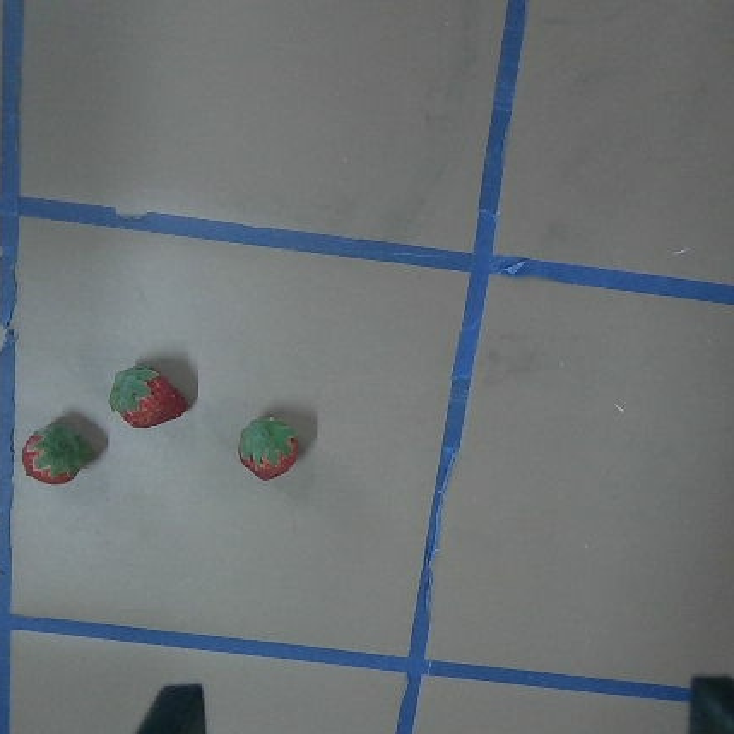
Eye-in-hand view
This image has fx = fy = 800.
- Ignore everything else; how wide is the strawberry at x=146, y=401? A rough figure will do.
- 32 mm
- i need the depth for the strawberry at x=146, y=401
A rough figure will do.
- 398 mm
